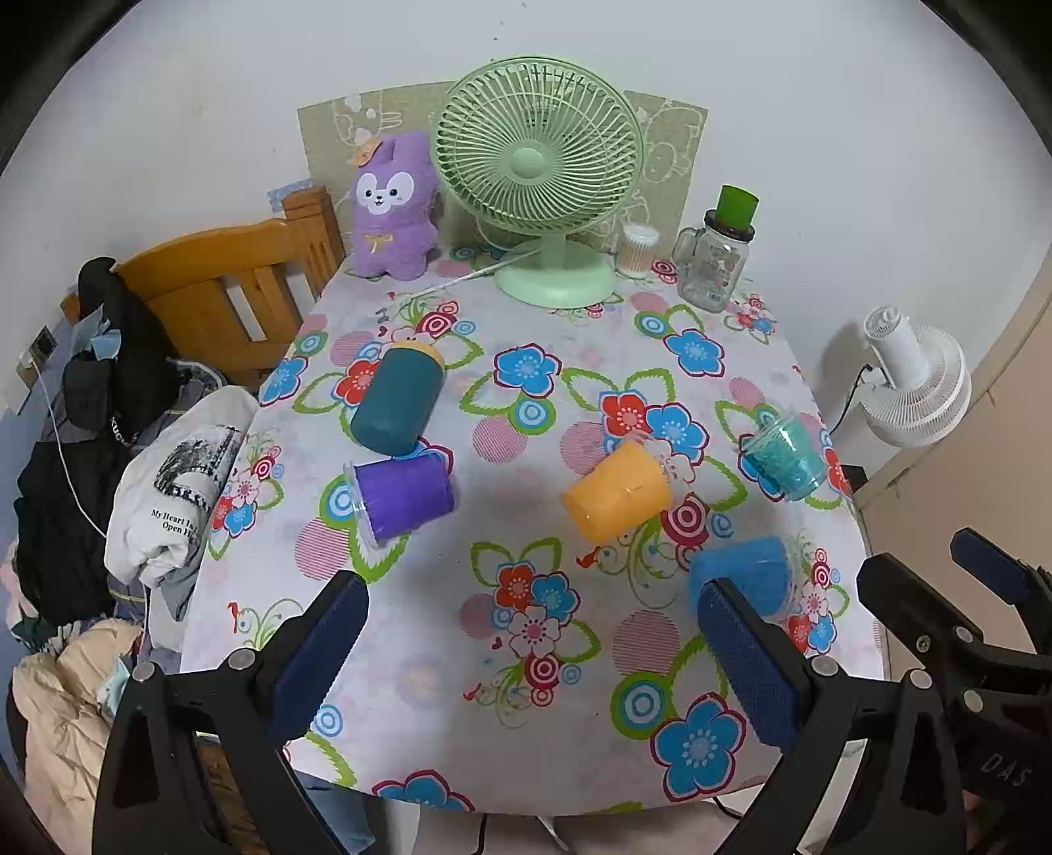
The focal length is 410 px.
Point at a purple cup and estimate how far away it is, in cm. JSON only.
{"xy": [402, 494], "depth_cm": 29.8}
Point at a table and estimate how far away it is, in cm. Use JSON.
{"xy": [421, 684], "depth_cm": 27.3}
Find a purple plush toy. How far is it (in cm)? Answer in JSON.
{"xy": [393, 204], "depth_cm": 45.4}
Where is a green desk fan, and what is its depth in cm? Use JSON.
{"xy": [536, 171], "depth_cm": 31.7}
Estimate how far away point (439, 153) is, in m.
0.331
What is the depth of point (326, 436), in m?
0.392
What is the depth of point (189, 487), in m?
0.432
